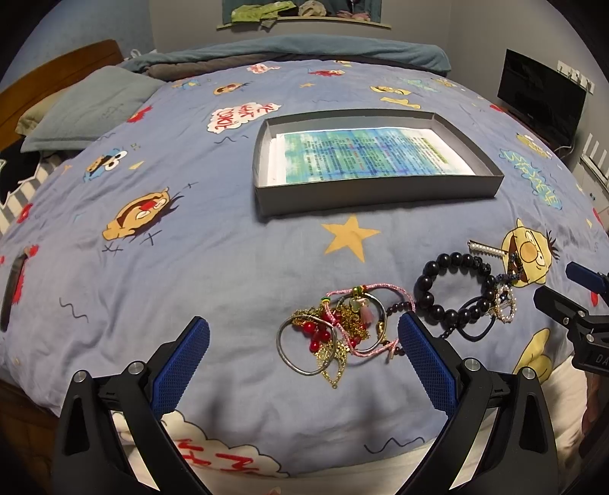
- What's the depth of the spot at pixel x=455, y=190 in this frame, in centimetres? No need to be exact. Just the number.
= 21
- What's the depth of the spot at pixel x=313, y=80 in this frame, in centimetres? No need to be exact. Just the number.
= 57
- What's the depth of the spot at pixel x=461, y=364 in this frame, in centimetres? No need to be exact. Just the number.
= 6
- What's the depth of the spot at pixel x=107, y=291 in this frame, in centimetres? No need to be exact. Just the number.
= 17
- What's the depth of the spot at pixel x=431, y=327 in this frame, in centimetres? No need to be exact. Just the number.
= 18
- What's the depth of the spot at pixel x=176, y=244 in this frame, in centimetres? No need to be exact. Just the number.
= 20
